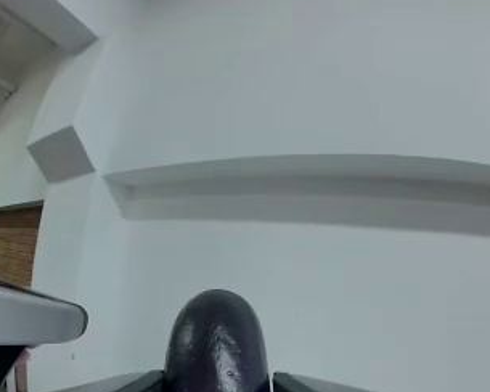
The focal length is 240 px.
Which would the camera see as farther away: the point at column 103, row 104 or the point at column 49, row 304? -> The point at column 103, row 104, it's more distant.
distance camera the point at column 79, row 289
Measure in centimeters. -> The camera is 77 cm from the point at column 79, row 289.
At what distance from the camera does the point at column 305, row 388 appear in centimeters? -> Looks like 8 cm.
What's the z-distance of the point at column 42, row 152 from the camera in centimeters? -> Maybe 96 cm.
